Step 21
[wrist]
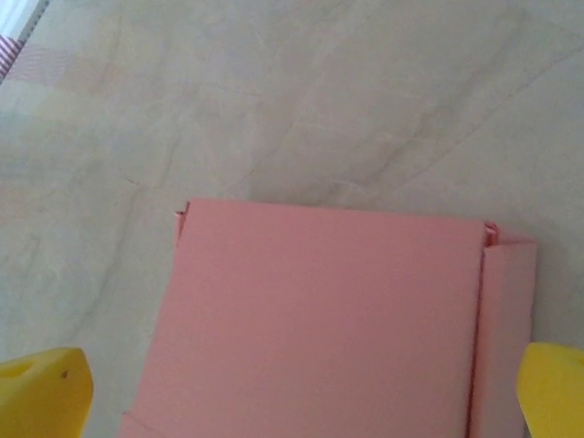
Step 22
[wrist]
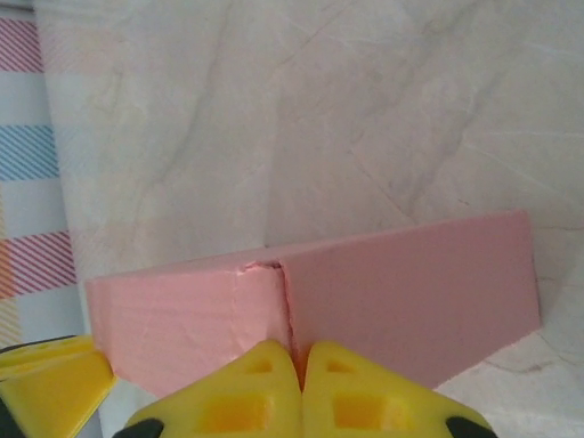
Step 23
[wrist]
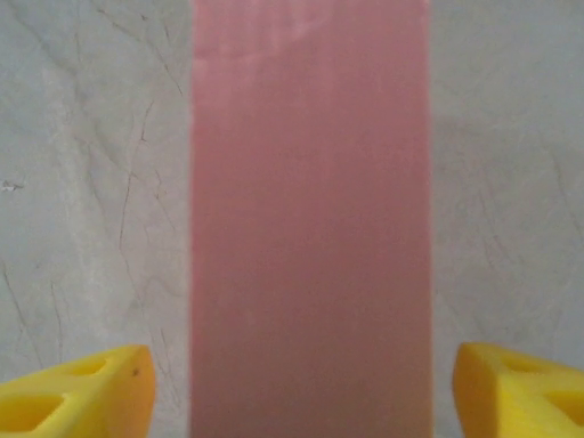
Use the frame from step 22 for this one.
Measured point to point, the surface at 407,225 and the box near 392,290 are 8.4cm apart.
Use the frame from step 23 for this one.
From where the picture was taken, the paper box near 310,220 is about 7.2cm away.
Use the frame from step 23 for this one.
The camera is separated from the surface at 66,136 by 18.2cm.
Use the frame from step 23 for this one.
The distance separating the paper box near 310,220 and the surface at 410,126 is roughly 2.2cm.
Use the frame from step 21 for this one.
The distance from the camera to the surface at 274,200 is 24.0cm.
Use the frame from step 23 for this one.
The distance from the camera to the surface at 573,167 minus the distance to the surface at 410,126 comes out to 10.1cm.
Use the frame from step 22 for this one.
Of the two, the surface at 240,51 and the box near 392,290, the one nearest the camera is the box near 392,290.
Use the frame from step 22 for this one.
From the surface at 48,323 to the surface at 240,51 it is 61.7cm.
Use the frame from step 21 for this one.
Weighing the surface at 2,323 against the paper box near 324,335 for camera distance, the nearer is the paper box near 324,335.
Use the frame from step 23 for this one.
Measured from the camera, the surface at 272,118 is 7.3cm away.
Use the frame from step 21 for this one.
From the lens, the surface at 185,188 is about 29.5cm away.
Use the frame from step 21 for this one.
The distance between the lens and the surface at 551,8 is 15.1cm.
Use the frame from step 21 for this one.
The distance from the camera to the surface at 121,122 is 35.7cm.
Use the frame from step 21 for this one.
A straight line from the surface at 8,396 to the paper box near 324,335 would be 10.0cm long.
